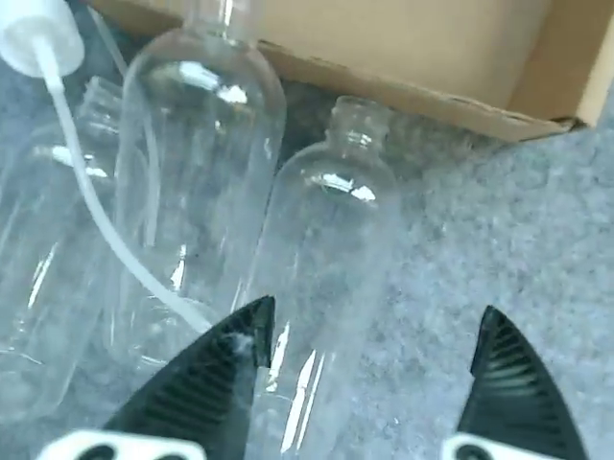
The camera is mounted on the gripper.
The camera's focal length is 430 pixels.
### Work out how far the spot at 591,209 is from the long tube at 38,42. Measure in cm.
about 19.0 cm

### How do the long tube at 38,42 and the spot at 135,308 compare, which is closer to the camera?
the long tube at 38,42

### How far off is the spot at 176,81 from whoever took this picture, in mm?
about 107 mm

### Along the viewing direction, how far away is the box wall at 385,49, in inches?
about 6.0 in

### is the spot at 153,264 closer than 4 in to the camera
no

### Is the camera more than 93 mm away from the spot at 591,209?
yes

